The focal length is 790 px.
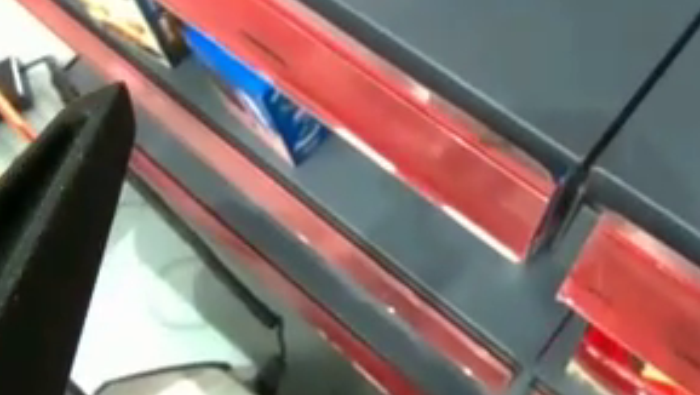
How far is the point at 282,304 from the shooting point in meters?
1.265

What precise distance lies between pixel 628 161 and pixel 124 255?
123.9 cm

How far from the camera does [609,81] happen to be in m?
0.267

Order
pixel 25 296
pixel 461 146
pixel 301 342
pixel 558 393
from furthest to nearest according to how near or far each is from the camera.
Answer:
pixel 301 342 > pixel 558 393 > pixel 461 146 > pixel 25 296

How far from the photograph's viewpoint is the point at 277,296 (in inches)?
49.70

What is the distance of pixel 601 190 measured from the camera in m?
0.257

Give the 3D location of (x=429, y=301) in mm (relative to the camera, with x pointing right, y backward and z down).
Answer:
(70, -710, 90)

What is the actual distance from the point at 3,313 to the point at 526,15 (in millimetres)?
234

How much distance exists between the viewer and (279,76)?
322 millimetres

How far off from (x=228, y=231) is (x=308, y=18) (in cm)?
100.4

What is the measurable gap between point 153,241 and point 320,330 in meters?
0.360

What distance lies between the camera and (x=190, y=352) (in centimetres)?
132.2

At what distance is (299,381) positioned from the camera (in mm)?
1246

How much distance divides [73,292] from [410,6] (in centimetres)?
21.1

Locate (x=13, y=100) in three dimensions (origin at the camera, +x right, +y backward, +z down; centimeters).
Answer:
(-62.6, -150.6, -18.2)

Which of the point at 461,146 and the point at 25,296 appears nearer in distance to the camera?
the point at 25,296

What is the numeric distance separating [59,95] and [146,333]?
48.4cm

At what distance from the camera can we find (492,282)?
0.692 metres

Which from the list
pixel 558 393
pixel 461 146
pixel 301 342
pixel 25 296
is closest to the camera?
pixel 25 296

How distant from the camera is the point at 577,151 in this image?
0.258m

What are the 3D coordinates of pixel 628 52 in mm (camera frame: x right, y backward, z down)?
(96, -270, -50)

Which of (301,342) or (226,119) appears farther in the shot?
(301,342)

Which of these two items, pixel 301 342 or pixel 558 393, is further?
pixel 301 342
